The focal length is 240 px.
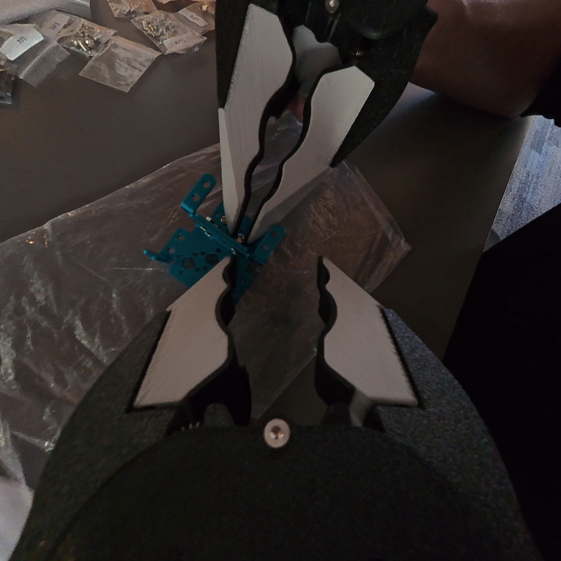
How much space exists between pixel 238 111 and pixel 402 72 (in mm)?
79

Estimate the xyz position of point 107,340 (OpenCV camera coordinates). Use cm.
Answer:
(-9.9, 3.4, 13.4)

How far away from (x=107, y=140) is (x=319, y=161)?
0.534 feet

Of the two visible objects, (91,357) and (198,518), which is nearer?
(198,518)

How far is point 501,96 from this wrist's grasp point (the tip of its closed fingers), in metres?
0.304

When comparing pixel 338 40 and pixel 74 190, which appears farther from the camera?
pixel 74 190

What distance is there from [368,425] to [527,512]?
0.494 ft

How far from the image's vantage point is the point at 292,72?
0.357 ft

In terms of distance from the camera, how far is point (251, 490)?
4.3cm

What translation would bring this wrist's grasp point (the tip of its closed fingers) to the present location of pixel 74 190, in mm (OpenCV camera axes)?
(-138, -46, 5)

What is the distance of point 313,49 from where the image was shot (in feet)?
0.396

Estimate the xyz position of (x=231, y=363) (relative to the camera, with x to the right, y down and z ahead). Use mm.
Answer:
(-15, 25, 72)

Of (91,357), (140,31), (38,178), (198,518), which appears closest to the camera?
(198,518)

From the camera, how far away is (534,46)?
210 millimetres

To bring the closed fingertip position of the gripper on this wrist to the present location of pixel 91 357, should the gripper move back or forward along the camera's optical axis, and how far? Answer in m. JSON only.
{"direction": "back", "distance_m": 0.022}

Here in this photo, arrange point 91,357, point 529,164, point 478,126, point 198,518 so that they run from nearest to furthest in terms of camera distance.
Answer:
point 198,518 < point 91,357 < point 478,126 < point 529,164

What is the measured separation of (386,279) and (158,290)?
167 millimetres

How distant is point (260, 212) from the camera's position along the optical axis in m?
0.131

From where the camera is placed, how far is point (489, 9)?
203mm

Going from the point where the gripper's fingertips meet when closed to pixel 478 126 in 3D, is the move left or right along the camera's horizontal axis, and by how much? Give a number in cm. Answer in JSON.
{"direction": "right", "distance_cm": 23.6}

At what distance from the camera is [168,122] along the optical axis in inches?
7.50

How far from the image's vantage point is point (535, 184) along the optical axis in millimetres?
1557

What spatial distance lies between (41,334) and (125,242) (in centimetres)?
6.7

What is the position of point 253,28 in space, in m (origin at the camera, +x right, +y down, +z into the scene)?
(-0.012, -0.110, 0.102)

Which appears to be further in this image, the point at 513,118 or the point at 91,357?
the point at 513,118

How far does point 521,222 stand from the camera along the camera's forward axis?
1412 millimetres

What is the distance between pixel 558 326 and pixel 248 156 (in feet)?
0.688
